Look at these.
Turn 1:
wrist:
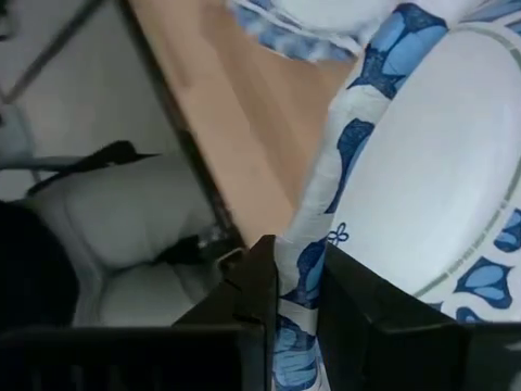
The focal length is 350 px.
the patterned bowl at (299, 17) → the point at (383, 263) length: 20.9 centimetres
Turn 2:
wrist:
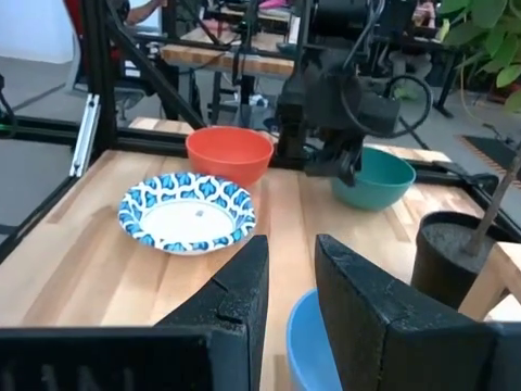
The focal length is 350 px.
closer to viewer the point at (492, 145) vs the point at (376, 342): the point at (376, 342)
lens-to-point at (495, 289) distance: 26.8 centimetres
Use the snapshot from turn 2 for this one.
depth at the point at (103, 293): 39.3 centimetres
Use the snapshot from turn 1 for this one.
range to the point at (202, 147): 35.7 centimetres
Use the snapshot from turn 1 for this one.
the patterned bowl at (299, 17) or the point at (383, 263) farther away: the patterned bowl at (299, 17)
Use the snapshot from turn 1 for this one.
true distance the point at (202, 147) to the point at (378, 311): 31.2 centimetres
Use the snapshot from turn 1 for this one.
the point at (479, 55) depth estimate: 13.3 centimetres
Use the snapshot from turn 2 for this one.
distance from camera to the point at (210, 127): 68.5 centimetres
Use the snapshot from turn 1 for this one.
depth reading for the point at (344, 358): 7.3 centimetres
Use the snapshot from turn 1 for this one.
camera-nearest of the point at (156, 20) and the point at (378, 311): the point at (378, 311)
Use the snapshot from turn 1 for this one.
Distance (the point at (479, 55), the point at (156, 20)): 31.7 centimetres
